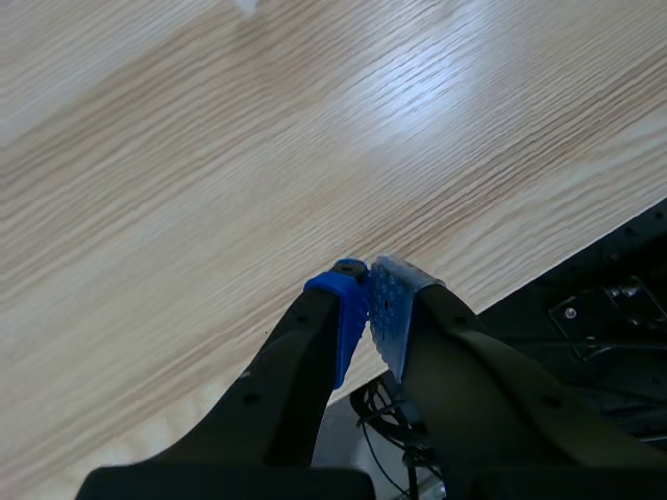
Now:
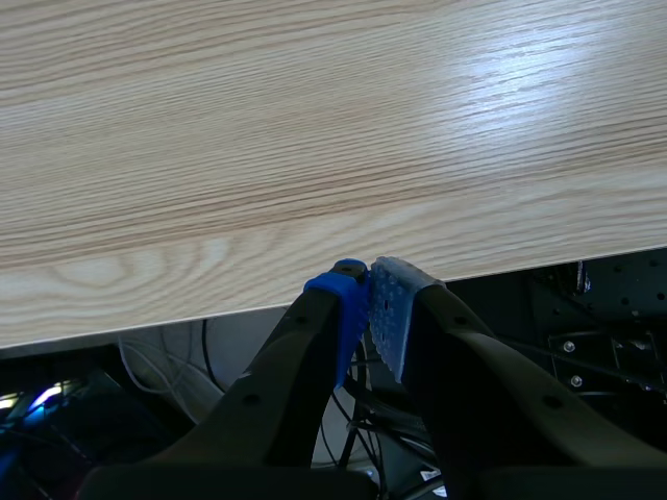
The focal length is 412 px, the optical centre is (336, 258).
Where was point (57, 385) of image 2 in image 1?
out of view
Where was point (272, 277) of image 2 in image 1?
hidden
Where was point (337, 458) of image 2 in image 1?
[405, 490]
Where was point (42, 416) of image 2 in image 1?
out of view
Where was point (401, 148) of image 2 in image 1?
[344, 237]
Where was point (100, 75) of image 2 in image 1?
[44, 274]
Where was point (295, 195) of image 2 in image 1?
[266, 317]
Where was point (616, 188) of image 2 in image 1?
[545, 198]
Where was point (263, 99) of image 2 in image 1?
[202, 240]
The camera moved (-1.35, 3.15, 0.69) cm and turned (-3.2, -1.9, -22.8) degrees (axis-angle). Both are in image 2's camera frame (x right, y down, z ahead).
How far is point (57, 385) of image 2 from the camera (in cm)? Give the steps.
Same point in image 1: out of view, so can't triangulate
Depth ≈ 80.7 cm
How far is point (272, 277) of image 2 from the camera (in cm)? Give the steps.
Same point in image 1: hidden, so can't triangulate
Depth ≈ 17.8 cm
